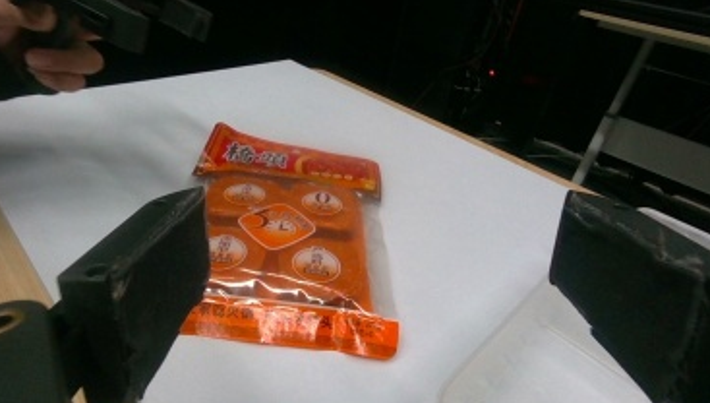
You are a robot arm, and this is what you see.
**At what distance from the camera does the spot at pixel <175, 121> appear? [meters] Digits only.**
0.509

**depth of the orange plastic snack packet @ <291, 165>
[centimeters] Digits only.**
44.0

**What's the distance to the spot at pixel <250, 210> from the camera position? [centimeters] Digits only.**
34.4

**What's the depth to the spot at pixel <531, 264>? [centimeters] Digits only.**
38.6

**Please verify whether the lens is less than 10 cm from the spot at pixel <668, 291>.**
Yes.

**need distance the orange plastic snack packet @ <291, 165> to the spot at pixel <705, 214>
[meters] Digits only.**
2.168

